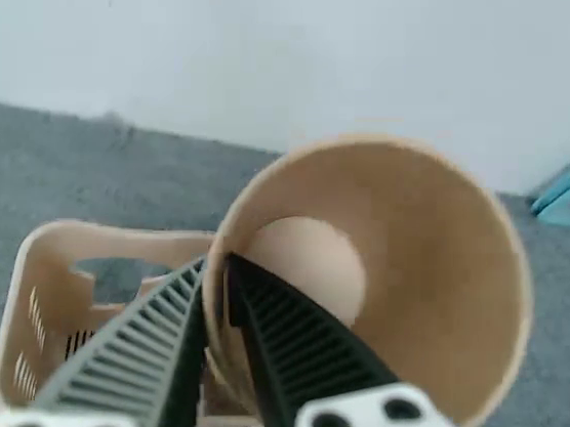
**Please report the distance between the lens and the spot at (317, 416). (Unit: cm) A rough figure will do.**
about 7 centimetres

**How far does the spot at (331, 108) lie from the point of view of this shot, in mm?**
about 420 millimetres

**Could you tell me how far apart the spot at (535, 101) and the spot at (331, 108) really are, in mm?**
about 185 millimetres

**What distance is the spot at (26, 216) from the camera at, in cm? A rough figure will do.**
about 35 centimetres

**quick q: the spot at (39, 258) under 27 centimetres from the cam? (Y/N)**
Y

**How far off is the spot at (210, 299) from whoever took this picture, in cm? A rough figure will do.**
about 11 centimetres

